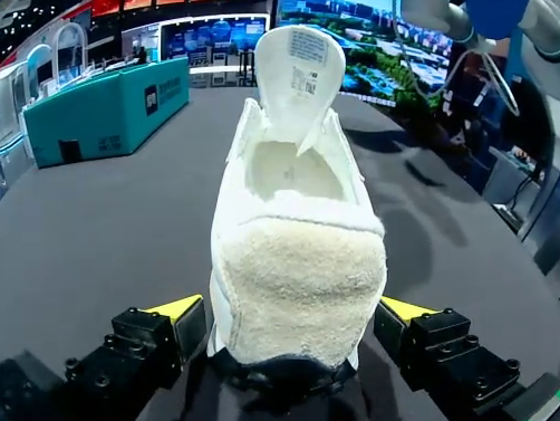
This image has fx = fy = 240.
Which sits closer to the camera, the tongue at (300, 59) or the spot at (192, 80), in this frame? Should be the tongue at (300, 59).
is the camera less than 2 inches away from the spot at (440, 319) No.
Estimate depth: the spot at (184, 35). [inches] Around 176.1 inches.
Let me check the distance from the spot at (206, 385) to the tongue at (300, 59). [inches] Looks like 8.9 inches.
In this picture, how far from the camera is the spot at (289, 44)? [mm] 142 millimetres from the camera.
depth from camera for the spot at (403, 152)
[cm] Its depth is about 41.0 centimetres.
